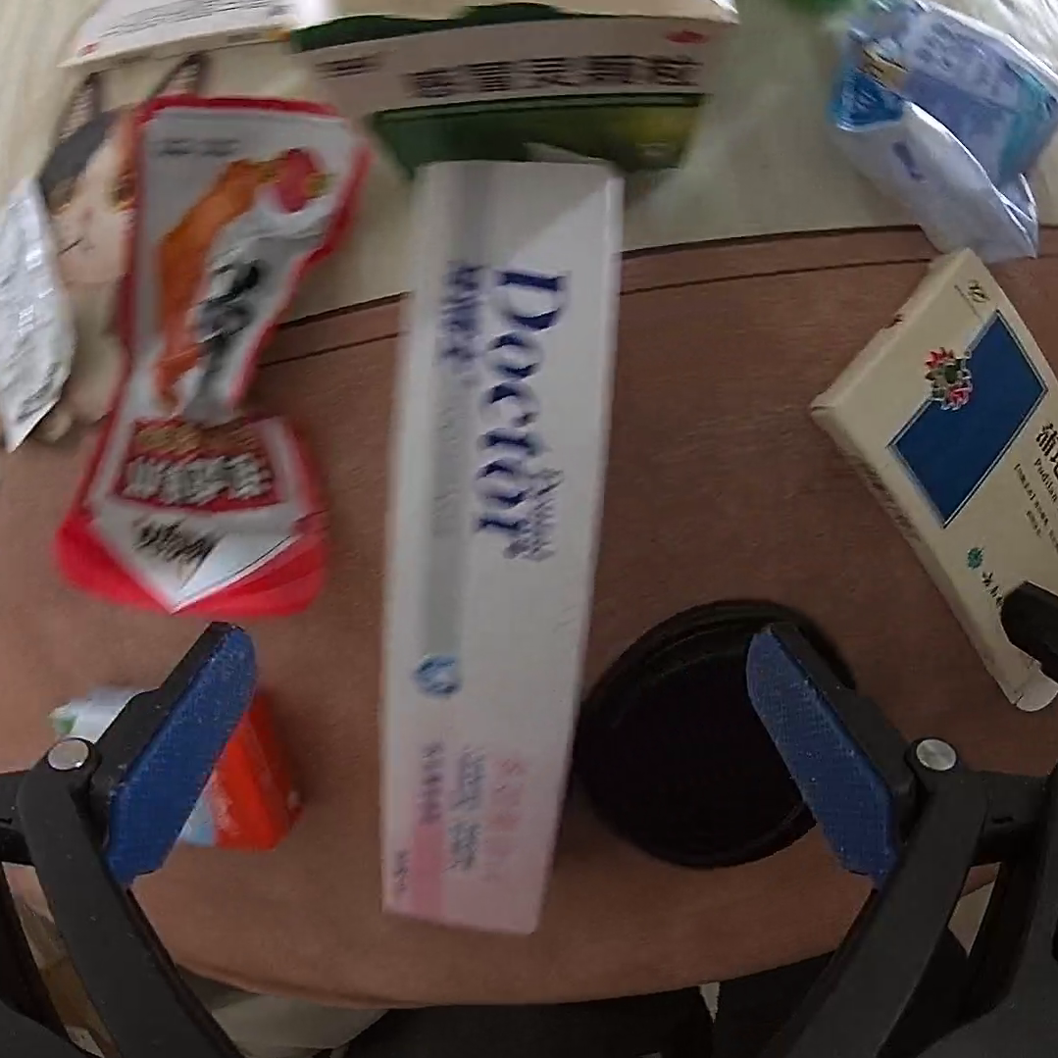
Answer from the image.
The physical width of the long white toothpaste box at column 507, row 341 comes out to 4.4 centimeters.
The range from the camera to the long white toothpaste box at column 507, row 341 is 12.5 centimeters.
